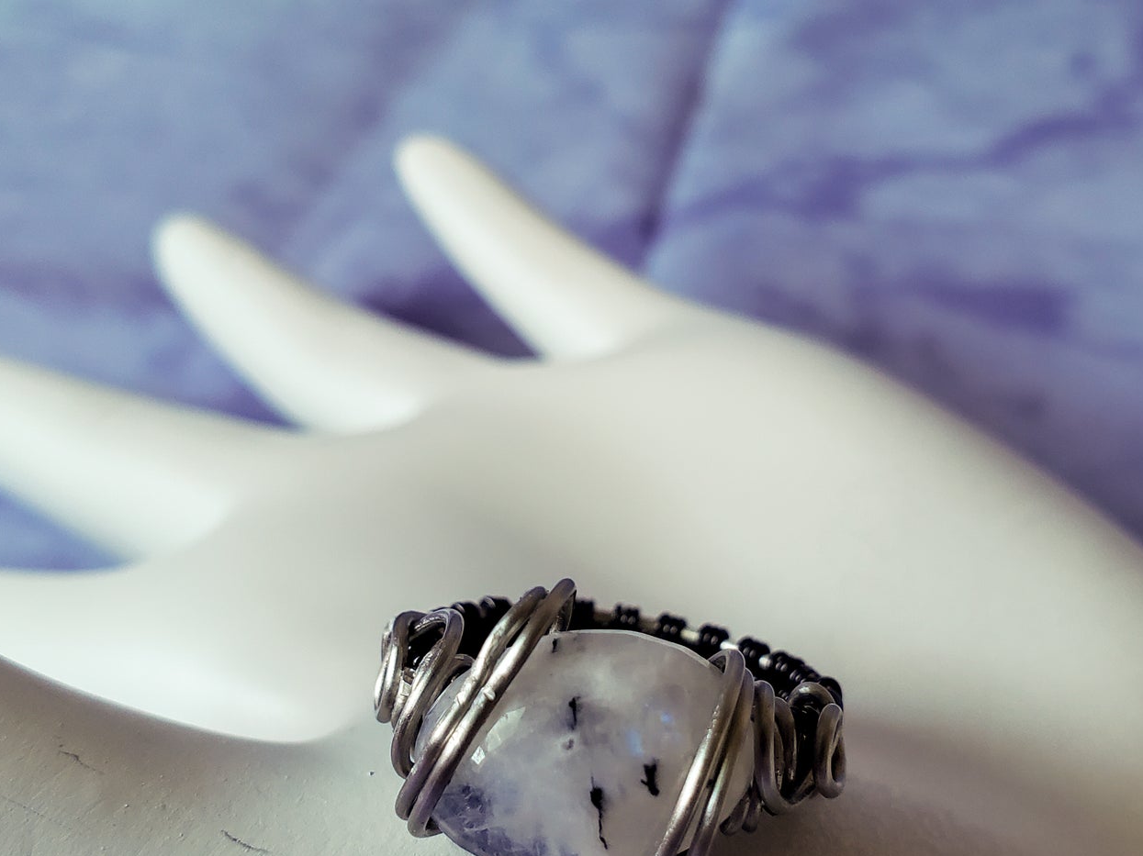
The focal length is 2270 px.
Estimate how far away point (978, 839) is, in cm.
12.7
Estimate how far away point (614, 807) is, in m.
0.110
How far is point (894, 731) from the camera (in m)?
0.138
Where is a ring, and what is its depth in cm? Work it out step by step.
Pixel: (598, 736)
Endpoints: (375, 711), (845, 761)
Size in the image = √((845 − 375)² + (761 − 711)²) = 473 px
Real size ≈ 2.3 cm
Distance = focal length × real size / size in the image = 2270 × 2.3 / 473 = 11.0 cm
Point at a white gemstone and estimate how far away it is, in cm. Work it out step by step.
Pixel: (583, 757)
Endpoints: (463, 845), (711, 665)
Size in the image = √((711 − 463)² + (845 − 665)²) = 306 px
Real size ≈ 1.5 cm
Distance = focal length × real size / size in the image = 2270 × 1.5 / 306 = 11.1 cm
